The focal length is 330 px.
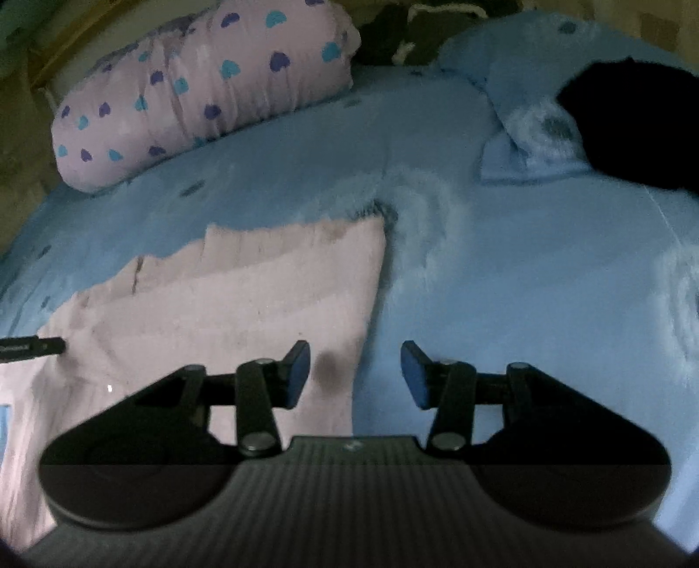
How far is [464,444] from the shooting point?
55 millimetres

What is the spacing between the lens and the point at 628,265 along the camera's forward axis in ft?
0.590

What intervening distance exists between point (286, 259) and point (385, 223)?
94mm

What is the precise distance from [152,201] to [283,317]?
0.502m

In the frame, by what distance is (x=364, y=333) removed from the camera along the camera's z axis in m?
0.198

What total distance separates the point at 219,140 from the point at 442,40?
2.076ft

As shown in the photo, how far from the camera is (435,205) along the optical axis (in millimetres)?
289

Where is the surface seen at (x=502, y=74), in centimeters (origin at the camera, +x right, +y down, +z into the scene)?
(24.0, -32.4, 42.0)

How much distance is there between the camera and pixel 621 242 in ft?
0.641

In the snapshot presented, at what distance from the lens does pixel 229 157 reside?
58.1cm

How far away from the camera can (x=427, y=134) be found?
41.0 centimetres

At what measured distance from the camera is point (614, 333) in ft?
0.508

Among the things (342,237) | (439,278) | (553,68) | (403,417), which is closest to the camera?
(403,417)

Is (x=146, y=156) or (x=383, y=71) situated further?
(x=383, y=71)

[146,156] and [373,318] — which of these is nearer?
[373,318]

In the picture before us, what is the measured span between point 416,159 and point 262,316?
0.829 feet

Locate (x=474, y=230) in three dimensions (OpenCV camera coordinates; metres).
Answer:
(0.098, -0.034, 0.253)

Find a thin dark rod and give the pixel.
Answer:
(32, 344)
